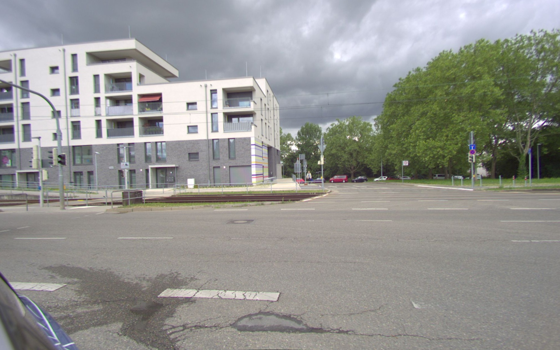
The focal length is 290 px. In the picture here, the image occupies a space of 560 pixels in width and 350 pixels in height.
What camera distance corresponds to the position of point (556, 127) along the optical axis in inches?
1467

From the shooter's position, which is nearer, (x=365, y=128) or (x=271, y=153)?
(x=271, y=153)

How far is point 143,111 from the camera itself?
38058mm

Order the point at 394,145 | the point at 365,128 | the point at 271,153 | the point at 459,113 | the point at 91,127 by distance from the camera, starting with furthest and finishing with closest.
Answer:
the point at 365,128 > the point at 271,153 > the point at 394,145 > the point at 91,127 > the point at 459,113

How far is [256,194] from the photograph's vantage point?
2278 centimetres

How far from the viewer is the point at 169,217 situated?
1071 cm

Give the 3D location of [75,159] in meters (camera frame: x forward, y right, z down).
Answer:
(39.09, -26.96, -1.83)

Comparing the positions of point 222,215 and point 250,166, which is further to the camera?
point 250,166

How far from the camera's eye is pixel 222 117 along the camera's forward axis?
36.1 metres

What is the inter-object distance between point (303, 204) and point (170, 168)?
89.9 feet

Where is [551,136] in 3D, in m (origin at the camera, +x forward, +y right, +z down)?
(41.51, 39.34, -5.28)

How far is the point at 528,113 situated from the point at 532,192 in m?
36.5

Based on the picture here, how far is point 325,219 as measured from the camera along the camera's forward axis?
907 centimetres

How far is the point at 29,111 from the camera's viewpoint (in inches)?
1545

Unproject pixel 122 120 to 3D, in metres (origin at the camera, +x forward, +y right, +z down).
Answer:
(39.65, -20.88, -7.07)

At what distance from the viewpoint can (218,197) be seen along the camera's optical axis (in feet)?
69.3

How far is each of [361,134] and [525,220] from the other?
7245 cm

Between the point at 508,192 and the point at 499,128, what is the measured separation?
26959 millimetres

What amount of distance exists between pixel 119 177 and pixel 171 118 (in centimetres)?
1038

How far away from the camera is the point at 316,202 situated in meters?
15.5

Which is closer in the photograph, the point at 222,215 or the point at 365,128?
the point at 222,215

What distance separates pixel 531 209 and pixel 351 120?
6911 cm

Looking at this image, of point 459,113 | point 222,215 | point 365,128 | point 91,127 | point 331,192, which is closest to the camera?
point 222,215
